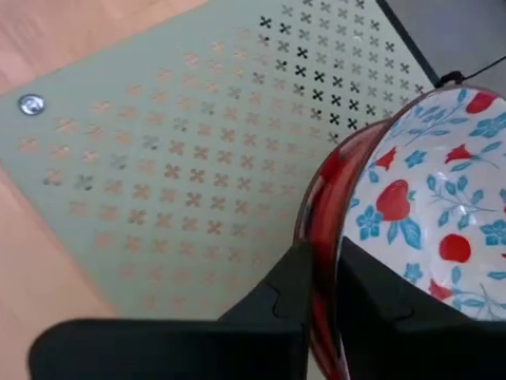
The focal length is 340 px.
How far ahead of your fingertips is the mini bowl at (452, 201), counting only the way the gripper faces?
About 4.9 centimetres
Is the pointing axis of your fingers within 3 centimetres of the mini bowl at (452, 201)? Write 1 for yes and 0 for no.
0
